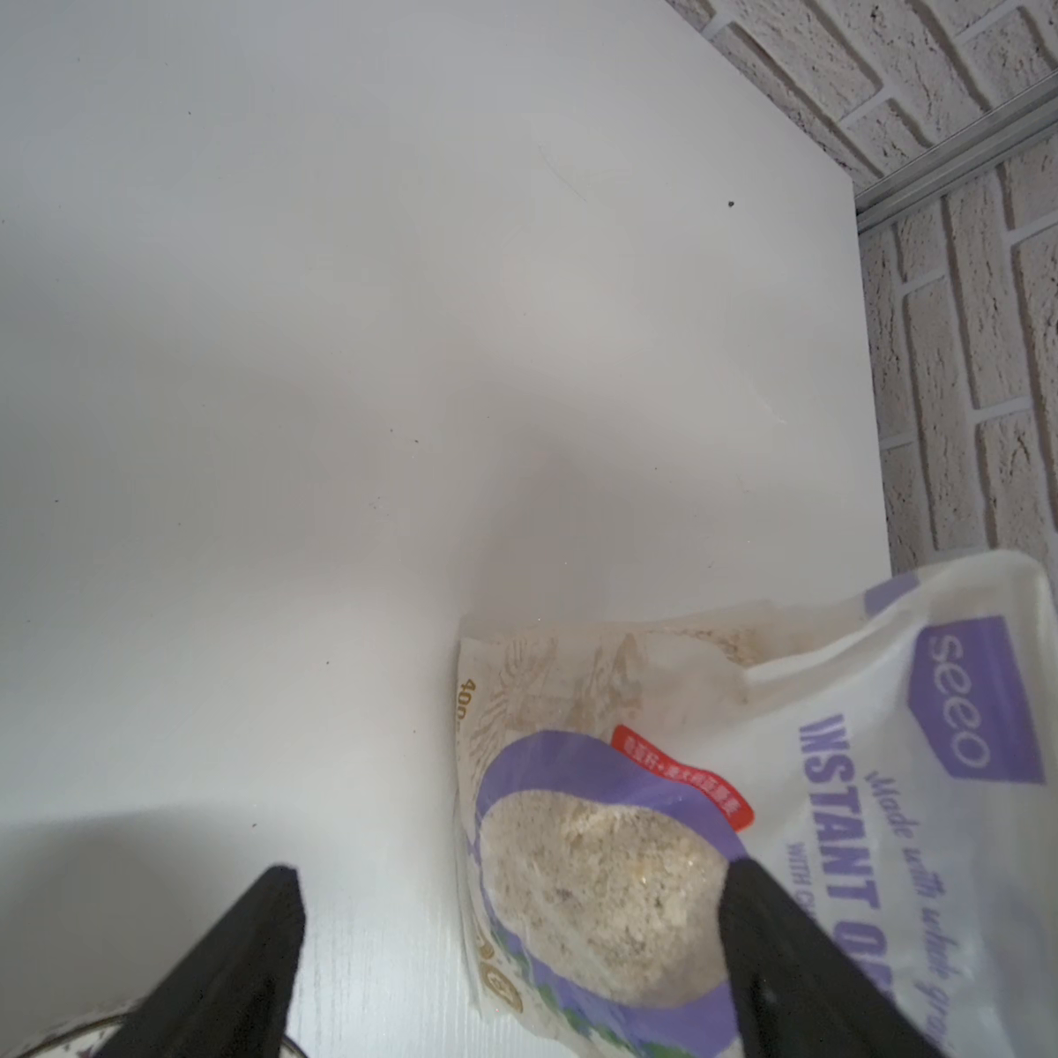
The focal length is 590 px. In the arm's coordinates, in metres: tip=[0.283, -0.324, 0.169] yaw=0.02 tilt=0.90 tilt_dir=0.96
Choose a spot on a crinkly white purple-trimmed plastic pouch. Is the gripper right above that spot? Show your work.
Crinkly white purple-trimmed plastic pouch: at (857, 740)
Going straight down, the gripper lands at: (271, 768)
Error right in the image ≈ 0.097 m
Error up in the image ≈ 0.014 m
Image right, in the arm's axes = (cos(yaw), sin(yaw)) = (cos(0.02), sin(0.02)) = (1.000, 0.020)
Image up, in the arm's axes = (-sin(yaw), cos(yaw)) = (-0.020, 1.000)
Move = error right × image right + error up × image up = 0.097 × (1.000, 0.020) + 0.014 × (-0.020, 1.000) = (0.097, 0.016) m
Goal = tip + move = (0.283, -0.324) + (0.097, 0.016) = (0.380, -0.308) m
Distance to move = √(0.097² + 0.016²) = 0.098 m
Lined up (within 0.02 m)? 0.098 ≥ 0.02, so no
